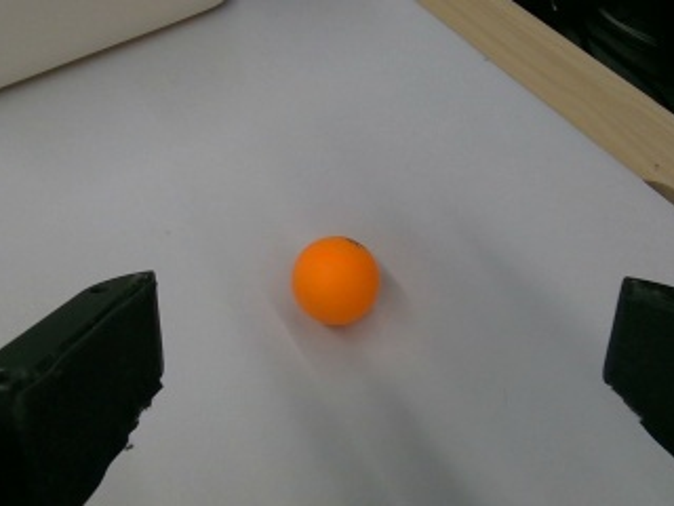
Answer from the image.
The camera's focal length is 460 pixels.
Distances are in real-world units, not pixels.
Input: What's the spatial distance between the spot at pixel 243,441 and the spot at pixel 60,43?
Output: 25.9cm.
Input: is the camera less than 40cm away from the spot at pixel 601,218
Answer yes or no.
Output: Yes.
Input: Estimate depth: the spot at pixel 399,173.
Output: 26.6cm.
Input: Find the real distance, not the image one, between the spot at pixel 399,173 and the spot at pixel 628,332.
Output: 19.4cm.
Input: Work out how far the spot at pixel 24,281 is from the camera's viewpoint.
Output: 22.5cm.
